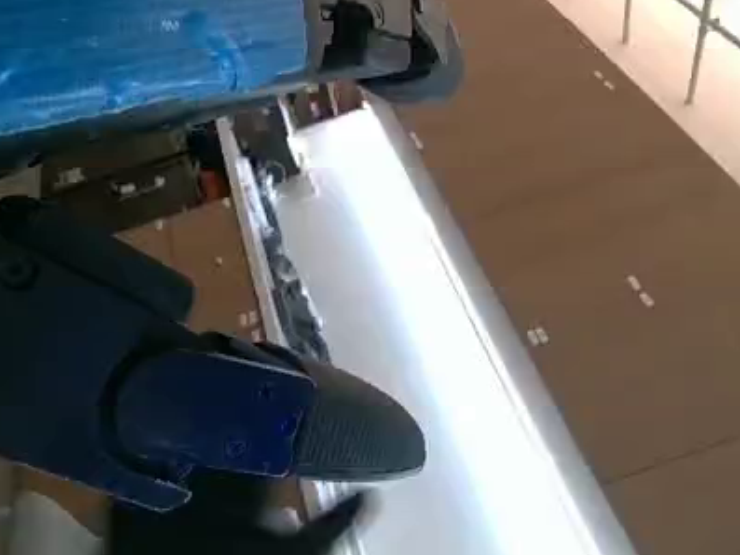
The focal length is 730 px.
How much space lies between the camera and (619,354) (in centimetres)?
201.6

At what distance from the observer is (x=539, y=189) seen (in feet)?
7.950

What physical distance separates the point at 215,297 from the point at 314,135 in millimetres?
1357

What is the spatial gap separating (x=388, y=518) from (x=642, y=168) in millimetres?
1385

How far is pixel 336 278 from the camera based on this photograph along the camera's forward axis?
303.7cm

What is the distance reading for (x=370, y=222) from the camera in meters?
3.210

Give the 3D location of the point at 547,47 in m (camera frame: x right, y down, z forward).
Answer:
(0.693, -0.905, 2.862)

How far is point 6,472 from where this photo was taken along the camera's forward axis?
2.053m

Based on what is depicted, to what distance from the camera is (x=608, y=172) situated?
7.912 ft

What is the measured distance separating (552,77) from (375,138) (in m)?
1.045

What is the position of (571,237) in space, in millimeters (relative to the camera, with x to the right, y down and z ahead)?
(615, -125, 2283)

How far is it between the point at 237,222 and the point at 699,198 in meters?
1.602

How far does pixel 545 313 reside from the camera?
2.138 metres

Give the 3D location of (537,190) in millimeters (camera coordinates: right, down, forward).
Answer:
(546, -286, 2420)

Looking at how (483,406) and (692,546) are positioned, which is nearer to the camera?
(692,546)

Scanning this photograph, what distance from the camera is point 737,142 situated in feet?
9.626

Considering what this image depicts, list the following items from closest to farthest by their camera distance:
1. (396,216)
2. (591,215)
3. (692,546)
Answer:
1. (692,546)
2. (591,215)
3. (396,216)

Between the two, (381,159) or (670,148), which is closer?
(670,148)

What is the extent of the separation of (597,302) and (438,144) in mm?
851

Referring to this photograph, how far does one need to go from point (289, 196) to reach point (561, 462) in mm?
1878

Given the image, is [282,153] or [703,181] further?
[282,153]

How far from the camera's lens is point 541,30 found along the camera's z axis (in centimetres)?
293.7

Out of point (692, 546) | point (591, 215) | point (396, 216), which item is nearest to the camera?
point (692, 546)
